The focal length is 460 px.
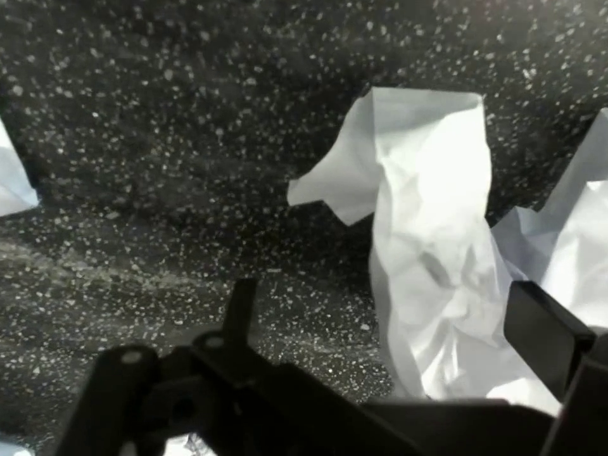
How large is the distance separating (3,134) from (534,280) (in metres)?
0.189

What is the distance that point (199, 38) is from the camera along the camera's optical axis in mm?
149

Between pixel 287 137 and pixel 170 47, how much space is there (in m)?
0.050

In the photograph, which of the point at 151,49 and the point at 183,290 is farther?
the point at 183,290

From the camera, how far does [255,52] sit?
0.503 ft

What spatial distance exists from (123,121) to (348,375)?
18.5 centimetres

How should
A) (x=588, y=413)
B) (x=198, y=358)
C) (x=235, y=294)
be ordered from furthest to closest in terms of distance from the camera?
(x=235, y=294) > (x=198, y=358) > (x=588, y=413)

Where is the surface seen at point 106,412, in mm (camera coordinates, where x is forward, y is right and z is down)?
(88, -38, 35)

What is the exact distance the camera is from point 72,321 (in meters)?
0.222

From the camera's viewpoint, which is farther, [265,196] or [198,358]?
[265,196]

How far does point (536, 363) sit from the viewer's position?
0.464 ft

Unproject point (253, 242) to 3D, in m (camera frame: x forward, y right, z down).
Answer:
(0.202, -0.022, 0.006)

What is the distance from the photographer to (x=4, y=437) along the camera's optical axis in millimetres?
279

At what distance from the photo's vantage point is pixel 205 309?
22.5cm

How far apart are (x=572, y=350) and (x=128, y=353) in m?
0.114

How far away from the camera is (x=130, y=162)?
0.569 ft

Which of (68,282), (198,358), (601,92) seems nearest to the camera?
(198,358)

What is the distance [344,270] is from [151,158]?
3.90 inches

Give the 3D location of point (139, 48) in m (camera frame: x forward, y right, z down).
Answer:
(0.149, -0.053, -0.058)

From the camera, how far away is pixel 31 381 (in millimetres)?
248

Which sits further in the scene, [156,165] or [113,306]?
[113,306]

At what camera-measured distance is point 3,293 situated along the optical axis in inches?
8.18

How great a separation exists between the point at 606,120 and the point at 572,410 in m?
0.131
